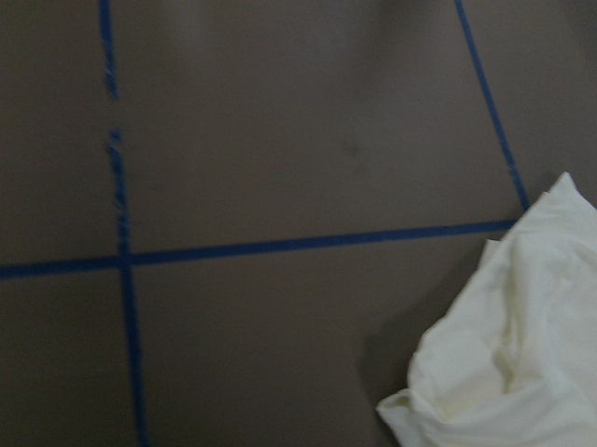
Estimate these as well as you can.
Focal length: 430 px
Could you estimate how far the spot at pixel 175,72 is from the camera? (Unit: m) 0.418m from the camera.
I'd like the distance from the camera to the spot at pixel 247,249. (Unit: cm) That's 38.0cm.
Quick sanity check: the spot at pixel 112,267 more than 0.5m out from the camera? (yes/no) No.
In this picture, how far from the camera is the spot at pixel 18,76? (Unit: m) Somewhere near 0.382m.
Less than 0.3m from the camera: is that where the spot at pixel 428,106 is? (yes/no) No.
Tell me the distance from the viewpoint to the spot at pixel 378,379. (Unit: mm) Its depth is about 371mm.
